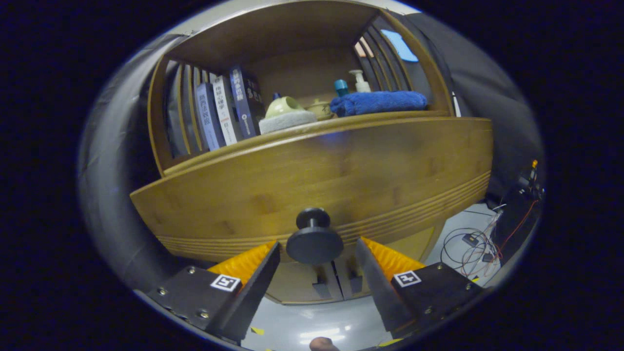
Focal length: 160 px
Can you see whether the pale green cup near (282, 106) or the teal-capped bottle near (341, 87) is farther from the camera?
The teal-capped bottle is further.
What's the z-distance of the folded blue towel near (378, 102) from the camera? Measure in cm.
21.4 cm or so.
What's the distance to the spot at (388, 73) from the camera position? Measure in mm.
It's 296 mm away.
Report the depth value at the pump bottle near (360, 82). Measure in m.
Roughly 0.373 m.
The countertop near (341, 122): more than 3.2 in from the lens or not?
yes
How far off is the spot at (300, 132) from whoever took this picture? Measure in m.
About 0.172 m from the camera.
